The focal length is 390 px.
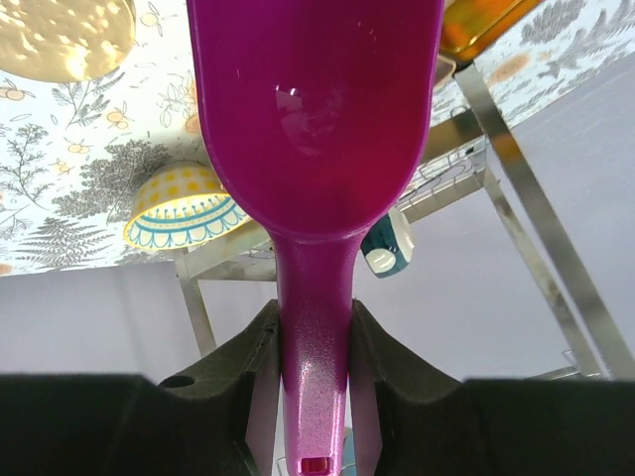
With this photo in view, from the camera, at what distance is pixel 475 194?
669 millimetres

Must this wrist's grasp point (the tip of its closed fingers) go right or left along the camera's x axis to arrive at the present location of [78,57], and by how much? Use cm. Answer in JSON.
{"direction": "left", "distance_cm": 13.2}

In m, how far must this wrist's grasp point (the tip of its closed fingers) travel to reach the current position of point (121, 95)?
0.216

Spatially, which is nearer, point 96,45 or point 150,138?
point 96,45

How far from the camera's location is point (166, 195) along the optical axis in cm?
33.7

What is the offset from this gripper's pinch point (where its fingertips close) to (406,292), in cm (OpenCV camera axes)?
(16.8, 7.4, 58.8)

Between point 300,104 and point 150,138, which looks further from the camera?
point 150,138

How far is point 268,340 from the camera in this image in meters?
0.093

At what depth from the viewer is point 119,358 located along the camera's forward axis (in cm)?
55.3

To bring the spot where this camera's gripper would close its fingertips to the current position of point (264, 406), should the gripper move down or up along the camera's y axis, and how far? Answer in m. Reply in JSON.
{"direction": "down", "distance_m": 0.017}

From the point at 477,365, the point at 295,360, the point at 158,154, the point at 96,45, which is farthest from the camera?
the point at 477,365

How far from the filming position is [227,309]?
27.81 inches

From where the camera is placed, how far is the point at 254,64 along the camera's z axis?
0.088 metres

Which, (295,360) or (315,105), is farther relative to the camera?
(295,360)

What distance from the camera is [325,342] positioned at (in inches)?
4.62

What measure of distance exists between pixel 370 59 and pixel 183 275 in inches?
17.13

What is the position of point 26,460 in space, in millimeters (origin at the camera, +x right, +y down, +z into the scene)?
(-22, 17, 29)

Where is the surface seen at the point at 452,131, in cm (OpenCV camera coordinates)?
(12.6, -10.4, 36.3)

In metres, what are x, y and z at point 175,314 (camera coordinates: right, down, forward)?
(-0.233, 0.118, 0.635)

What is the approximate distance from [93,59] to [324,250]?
0.203 metres

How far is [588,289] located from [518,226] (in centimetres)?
25.4

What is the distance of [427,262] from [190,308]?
433 mm

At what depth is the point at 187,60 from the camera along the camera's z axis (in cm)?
25.9

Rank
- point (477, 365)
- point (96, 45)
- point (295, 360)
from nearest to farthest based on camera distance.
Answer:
point (295, 360), point (96, 45), point (477, 365)

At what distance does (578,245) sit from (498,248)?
0.116 metres

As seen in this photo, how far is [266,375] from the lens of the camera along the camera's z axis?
3.49 inches

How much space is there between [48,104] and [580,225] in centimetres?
64.2
